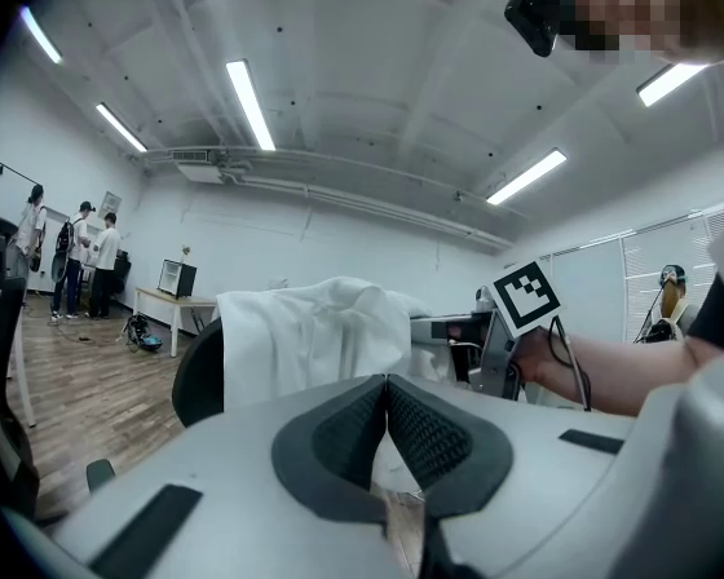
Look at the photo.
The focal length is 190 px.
### Please report the distance between the lens and the surface at (x=215, y=375). (in cm)
15.5

### Please report the distance between the lens and the surface at (x=538, y=185). (in cm)
231.2

### Please report the distance between the lens and the surface at (x=330, y=237). (in cm)
337.2

### Please report the distance between the lens and the garment at pixel (x=309, y=334). (in cm)
15.7

### Please report the distance between the lens and the surface at (x=495, y=312). (in cm)
17.1

### Please report the distance between the lens and the surface at (x=416, y=442). (in cm)
7.4

